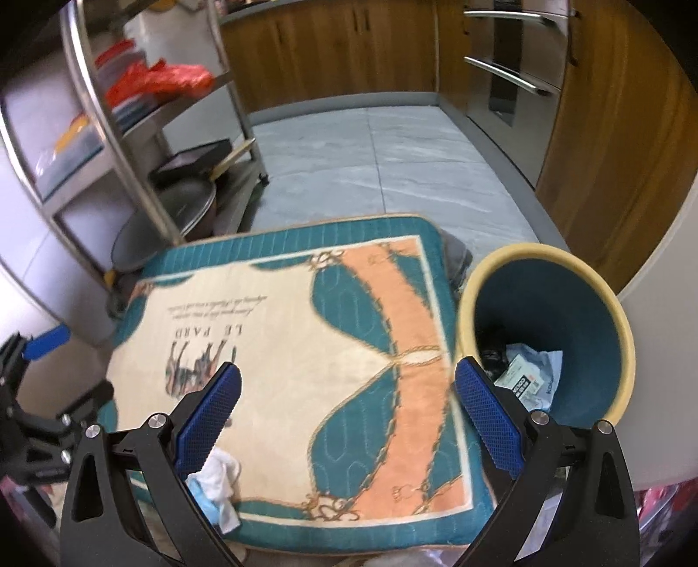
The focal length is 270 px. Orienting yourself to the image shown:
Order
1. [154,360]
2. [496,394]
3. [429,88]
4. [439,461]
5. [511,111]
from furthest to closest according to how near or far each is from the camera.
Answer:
[429,88] → [511,111] → [154,360] → [439,461] → [496,394]

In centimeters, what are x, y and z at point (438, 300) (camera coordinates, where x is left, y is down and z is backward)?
(-10.1, 1.4, -29.4)

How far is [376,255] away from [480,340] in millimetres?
211

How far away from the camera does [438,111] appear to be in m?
1.228

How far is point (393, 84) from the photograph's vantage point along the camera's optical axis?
119.1cm

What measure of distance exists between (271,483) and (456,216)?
74.6 cm

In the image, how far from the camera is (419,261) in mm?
326

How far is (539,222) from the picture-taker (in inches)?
23.42

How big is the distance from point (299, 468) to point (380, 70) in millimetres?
1663

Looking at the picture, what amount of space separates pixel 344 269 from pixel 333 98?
1423 mm

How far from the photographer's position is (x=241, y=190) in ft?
2.331

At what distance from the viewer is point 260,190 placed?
0.899m

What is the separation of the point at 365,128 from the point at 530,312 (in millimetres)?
1145

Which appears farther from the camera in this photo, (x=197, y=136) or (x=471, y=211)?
(x=197, y=136)

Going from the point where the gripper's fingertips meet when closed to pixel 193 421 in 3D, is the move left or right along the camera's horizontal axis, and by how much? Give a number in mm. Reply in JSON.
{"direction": "left", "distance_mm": 50}

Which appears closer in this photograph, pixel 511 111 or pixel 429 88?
pixel 511 111

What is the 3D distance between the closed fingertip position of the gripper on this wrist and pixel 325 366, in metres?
0.151

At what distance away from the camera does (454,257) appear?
41.6 centimetres

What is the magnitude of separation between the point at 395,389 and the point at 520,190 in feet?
2.496

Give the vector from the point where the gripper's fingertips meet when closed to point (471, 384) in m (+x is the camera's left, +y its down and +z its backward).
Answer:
(-0.047, 0.001, 0.036)

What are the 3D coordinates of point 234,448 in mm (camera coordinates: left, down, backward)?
(118, 166, -223)

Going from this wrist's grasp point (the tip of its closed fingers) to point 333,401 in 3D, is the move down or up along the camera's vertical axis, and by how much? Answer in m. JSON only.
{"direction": "down", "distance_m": 0.074}

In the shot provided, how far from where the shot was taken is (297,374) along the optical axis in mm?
270

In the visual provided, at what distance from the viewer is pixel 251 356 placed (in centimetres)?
28.6

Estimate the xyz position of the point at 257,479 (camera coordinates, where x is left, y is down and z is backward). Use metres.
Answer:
(0.090, 0.187, -0.203)

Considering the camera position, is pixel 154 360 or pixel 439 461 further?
pixel 154 360

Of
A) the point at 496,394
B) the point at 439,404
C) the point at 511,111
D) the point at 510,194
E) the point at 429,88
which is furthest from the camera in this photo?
the point at 429,88
